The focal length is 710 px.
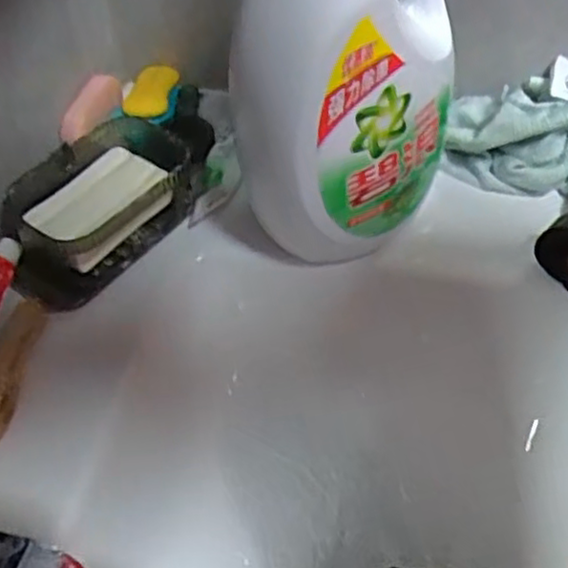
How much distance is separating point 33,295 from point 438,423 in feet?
1.066

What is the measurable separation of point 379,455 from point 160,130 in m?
0.305

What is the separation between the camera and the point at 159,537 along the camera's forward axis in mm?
509

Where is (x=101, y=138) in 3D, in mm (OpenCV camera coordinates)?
(-148, -118, 574)

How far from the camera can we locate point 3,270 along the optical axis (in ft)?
1.734

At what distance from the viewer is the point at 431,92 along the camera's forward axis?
0.477 meters

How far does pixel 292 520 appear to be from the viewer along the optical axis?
0.540 metres

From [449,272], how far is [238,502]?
236 millimetres

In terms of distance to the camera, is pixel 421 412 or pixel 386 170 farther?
pixel 421 412

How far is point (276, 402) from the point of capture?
549 millimetres

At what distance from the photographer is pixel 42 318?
1.717 ft

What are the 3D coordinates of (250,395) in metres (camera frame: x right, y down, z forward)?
(-0.025, 0.085, 0.546)

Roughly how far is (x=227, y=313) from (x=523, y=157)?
27.1 centimetres

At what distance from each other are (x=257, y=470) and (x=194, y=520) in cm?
5.8

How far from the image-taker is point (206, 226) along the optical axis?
22.41 inches

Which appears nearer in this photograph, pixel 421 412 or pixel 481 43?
pixel 421 412

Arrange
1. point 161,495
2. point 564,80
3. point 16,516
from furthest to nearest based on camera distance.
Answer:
point 564,80 → point 161,495 → point 16,516

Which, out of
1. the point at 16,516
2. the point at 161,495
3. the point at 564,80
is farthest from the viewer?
the point at 564,80

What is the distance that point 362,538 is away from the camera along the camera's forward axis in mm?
540

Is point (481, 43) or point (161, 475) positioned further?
point (481, 43)

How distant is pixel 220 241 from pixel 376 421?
0.188m

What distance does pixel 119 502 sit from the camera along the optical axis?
19.78 inches

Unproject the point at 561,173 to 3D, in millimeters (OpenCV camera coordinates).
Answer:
(229, -91, 570)
